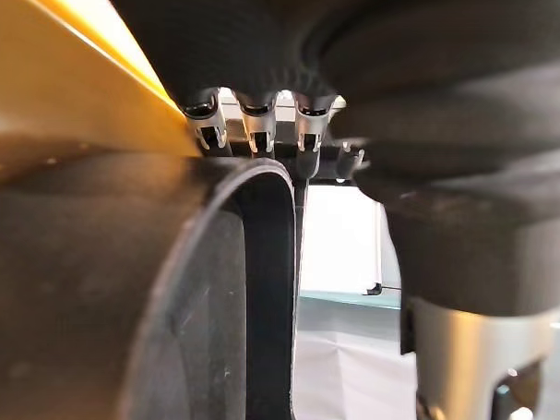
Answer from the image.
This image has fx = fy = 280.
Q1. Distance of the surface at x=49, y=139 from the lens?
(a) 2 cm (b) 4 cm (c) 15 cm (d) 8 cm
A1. (d)

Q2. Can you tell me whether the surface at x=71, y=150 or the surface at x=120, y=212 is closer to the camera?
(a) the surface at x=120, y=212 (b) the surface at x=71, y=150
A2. (a)

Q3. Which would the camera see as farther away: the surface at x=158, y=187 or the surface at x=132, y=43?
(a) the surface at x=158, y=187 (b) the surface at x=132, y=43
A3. (b)

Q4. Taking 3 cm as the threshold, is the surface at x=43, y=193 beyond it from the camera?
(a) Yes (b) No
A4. (a)

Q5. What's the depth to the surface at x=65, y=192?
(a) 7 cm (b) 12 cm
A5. (a)

